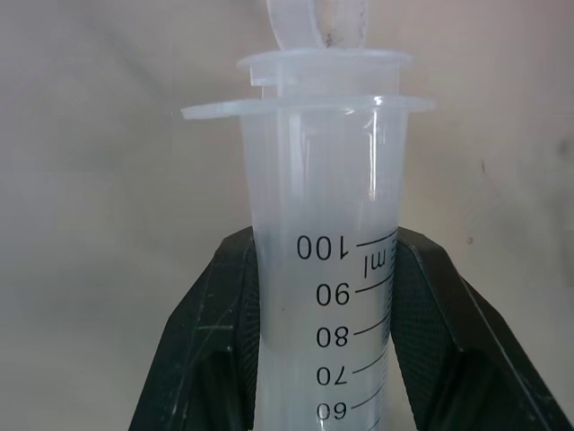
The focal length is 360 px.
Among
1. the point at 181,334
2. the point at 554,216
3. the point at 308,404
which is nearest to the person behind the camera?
the point at 181,334

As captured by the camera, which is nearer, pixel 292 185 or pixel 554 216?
pixel 292 185

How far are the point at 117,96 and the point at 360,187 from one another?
7.3 cm

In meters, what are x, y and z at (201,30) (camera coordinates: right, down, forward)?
(-0.023, -0.051, 0.095)

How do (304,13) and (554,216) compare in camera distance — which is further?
(554,216)

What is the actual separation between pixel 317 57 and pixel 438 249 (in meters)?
0.050

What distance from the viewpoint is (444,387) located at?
0.204 feet

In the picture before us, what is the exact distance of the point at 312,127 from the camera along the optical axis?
7.3cm

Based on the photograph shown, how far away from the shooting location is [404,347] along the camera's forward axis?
8.2 centimetres

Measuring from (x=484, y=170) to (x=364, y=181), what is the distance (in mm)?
57

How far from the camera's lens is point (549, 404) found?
0.053m

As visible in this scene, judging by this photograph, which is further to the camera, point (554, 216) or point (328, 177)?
point (554, 216)

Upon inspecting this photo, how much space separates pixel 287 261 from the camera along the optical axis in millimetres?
79

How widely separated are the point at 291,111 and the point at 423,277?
0.044 m

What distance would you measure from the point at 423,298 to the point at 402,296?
0.013 m

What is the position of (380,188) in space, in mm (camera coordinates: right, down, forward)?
(21, -7, 78)

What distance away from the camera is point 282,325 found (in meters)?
0.086

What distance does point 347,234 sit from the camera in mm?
76

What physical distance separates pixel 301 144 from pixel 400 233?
0.035 metres

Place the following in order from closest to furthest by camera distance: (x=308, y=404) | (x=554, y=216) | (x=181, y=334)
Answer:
(x=181, y=334) → (x=308, y=404) → (x=554, y=216)

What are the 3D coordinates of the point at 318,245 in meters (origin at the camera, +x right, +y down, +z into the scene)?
(0.007, 0.006, 0.076)

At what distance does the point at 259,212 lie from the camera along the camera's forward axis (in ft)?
0.272

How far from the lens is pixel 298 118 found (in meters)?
0.073
